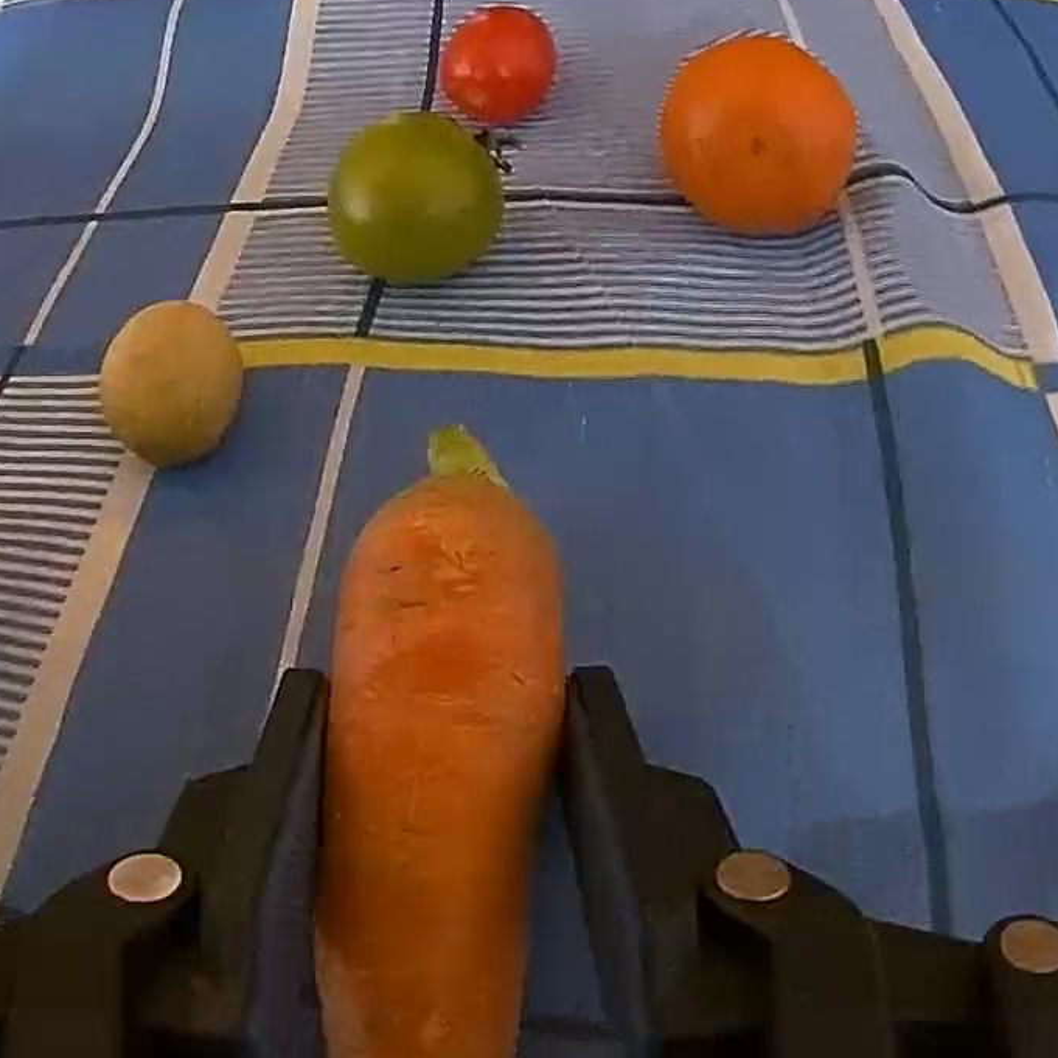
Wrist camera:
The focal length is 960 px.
the depth at the carrot? Roughly is fine.
0.10 m

Is the red tomato or is the orange the farther one from the camera?
the red tomato

width of the red tomato? Roughly is fine.
0.03 m

For the log: distance between the carrot seen at (443, 754) and the tan round fruit seen at (173, 384)? Roughly is fine.
0.08 m

Please estimate how far the orange seen at (755, 131) lies from the red tomato seen at (496, 59). Roughly is fine.
0.07 m

What's the camera depth reading for the tan round fruit? Roughly is fine.
0.16 m

